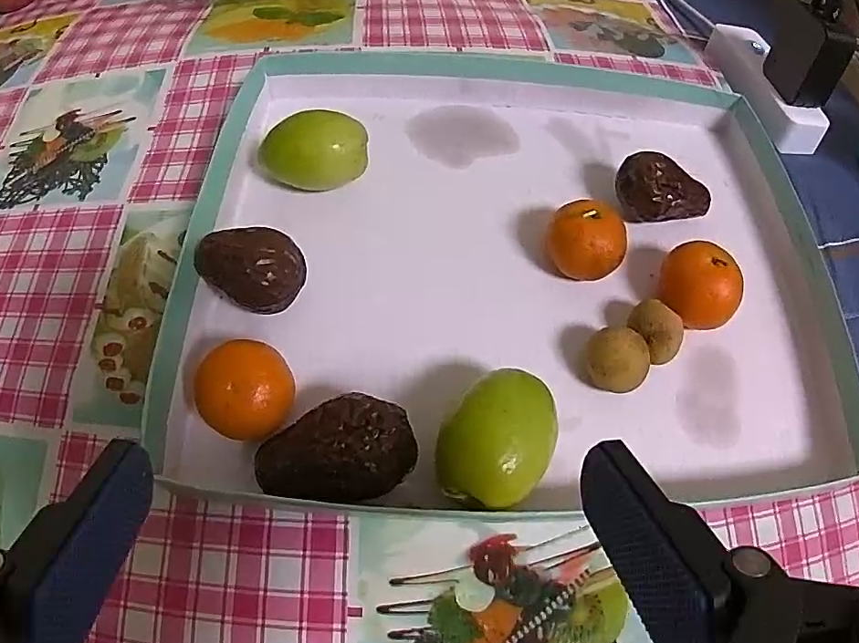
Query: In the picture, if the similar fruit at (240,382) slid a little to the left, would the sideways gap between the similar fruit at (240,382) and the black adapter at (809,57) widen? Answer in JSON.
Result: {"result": "yes"}
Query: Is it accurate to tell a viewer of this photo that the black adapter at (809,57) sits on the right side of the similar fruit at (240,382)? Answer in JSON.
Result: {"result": "yes"}
